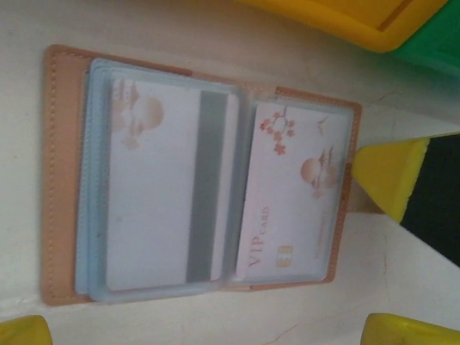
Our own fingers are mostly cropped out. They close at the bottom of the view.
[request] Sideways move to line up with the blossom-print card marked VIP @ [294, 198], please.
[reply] Looks like 46 mm to the right.
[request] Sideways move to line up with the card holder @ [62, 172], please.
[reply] Looks like 56 mm to the left.
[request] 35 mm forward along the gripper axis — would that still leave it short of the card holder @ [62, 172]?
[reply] Yes
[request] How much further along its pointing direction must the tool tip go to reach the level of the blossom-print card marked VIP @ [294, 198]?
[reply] That'd be 88 mm.
